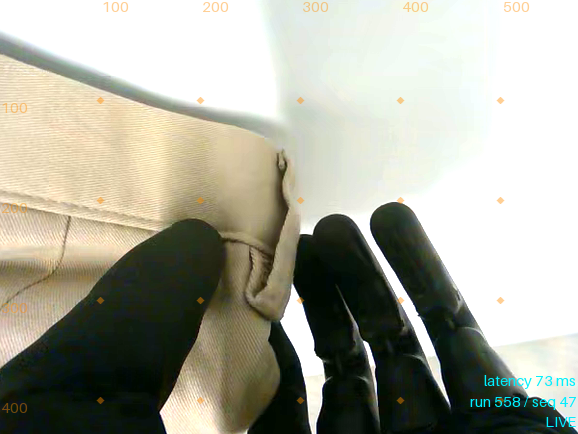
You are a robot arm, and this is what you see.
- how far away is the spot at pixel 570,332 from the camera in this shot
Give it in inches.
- 19 inches
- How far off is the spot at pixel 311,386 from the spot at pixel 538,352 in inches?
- 12 inches
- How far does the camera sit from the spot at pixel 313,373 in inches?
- 22 inches
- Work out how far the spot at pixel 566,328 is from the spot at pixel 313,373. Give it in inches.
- 13 inches
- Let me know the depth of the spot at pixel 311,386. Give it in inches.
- 21 inches
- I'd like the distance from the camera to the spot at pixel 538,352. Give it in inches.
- 20 inches
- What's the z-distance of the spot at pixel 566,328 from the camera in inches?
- 18 inches
